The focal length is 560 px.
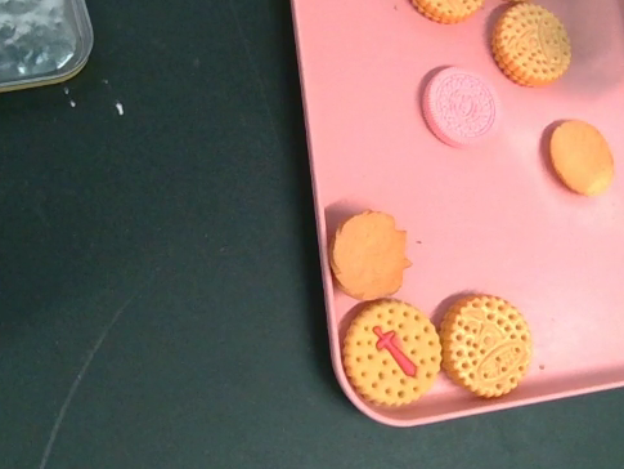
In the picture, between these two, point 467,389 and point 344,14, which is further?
point 344,14

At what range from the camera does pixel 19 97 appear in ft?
0.789

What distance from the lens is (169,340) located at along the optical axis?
0.245 metres

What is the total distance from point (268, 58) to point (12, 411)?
0.195 meters

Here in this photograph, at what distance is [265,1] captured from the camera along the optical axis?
0.921 ft

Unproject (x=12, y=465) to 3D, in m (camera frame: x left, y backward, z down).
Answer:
(0.119, -0.221, 0.092)

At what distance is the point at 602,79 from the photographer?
33.3cm

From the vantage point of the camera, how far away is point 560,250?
306 millimetres

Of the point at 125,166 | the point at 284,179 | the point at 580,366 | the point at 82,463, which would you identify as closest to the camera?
the point at 82,463

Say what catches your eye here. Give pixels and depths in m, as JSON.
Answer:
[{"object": "pink tray", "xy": [568, 269], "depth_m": 0.306}]

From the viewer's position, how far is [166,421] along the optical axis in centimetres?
24.0

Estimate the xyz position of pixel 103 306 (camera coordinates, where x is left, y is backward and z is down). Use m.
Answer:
(0.090, -0.239, 0.031)

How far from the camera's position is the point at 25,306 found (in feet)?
0.755

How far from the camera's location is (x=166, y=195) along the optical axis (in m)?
0.253

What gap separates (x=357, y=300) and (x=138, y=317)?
0.329 ft

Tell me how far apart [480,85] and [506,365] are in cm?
14.5

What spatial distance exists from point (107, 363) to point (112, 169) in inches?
3.34

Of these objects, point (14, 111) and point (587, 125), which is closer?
point (14, 111)
